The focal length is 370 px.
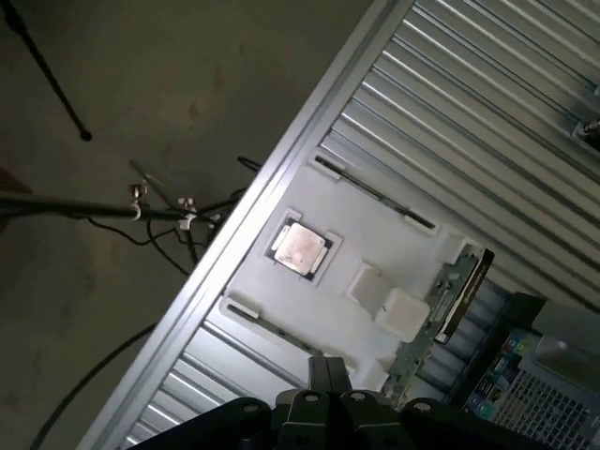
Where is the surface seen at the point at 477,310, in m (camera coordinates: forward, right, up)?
(0.393, 0.191, -0.087)

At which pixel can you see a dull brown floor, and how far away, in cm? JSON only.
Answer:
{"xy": [142, 94], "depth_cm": 125.3}

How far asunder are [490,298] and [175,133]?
3.717ft

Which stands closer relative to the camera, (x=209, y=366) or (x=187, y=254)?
(x=209, y=366)

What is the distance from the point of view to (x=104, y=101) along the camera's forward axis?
1.249 metres

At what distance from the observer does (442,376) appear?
0.392 m

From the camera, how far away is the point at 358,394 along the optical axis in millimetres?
113

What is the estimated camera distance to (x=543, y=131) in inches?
15.47

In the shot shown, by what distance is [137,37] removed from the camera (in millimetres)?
1258

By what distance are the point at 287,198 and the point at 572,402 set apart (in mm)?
291

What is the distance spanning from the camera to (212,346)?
385 mm

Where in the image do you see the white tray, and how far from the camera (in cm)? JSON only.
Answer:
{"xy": [375, 239], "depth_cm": 38.1}

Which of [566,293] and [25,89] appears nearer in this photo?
[566,293]

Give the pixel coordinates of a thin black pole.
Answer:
(52, 83)

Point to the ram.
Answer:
(433,320)

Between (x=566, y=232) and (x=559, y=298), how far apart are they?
0.237 feet

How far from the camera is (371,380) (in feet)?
1.225

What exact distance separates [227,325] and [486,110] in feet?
1.174

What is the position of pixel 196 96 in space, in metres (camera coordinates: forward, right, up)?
(1.254, -0.351, 0.455)

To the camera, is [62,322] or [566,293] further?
[62,322]

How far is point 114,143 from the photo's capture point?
1.246 metres
